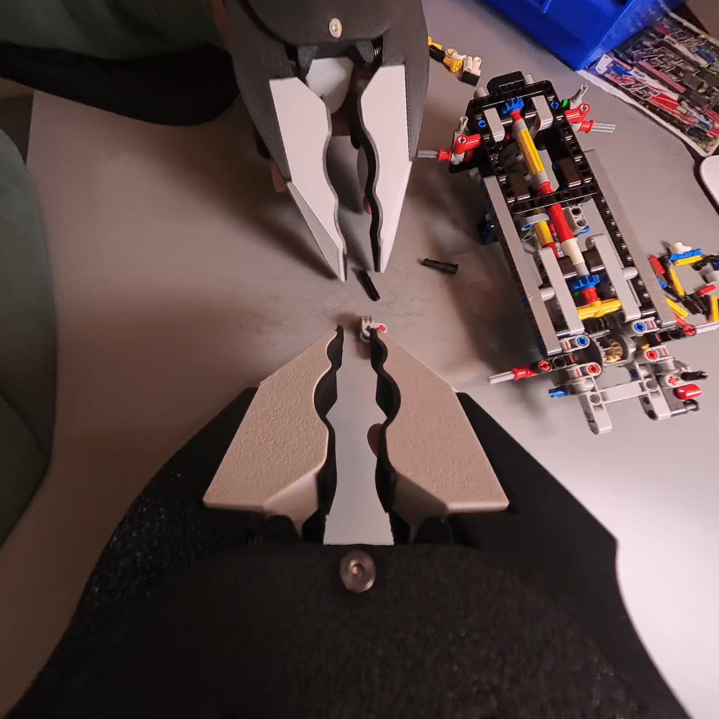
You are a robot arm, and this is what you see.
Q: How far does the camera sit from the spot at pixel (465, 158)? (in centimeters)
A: 20.9 cm
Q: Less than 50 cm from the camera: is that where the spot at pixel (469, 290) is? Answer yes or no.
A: Yes
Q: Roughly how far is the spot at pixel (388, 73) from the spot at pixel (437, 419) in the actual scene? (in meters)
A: 0.171 m
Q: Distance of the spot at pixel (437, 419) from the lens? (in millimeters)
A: 83 mm
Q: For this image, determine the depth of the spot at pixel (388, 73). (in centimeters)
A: 14.9 cm
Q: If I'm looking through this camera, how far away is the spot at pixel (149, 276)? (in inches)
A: 7.7 in
